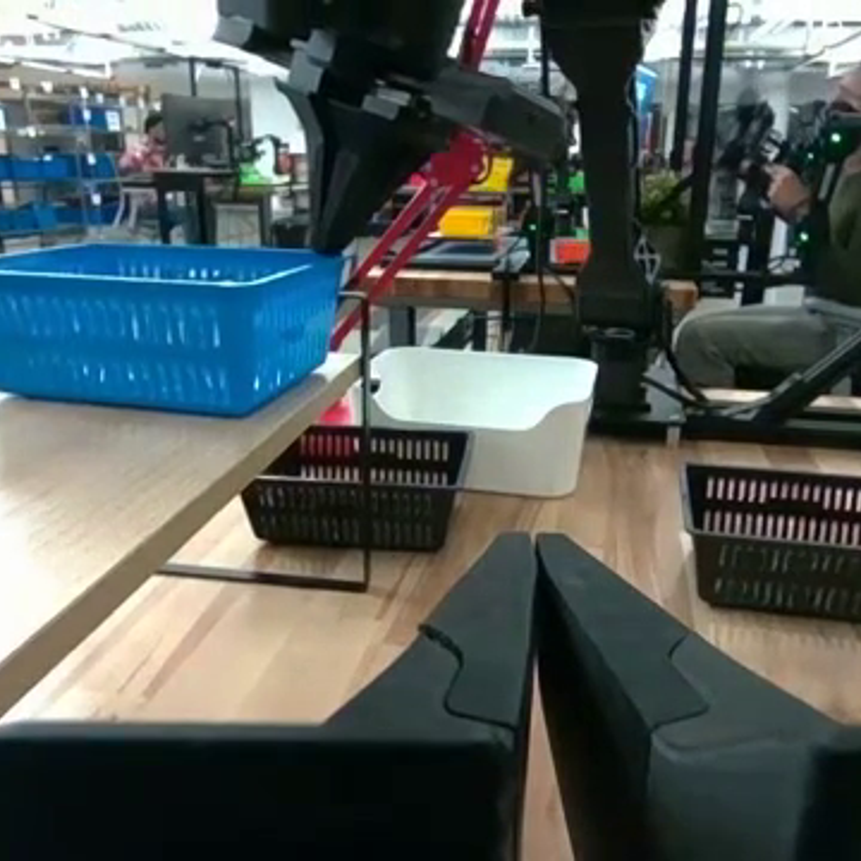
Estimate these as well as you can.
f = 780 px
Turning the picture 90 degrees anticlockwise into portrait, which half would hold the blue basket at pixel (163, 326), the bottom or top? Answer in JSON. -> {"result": "bottom"}
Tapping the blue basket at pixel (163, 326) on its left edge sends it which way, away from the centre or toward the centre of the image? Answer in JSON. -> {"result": "toward the centre"}
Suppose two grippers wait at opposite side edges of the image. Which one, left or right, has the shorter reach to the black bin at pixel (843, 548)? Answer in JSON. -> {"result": "right"}
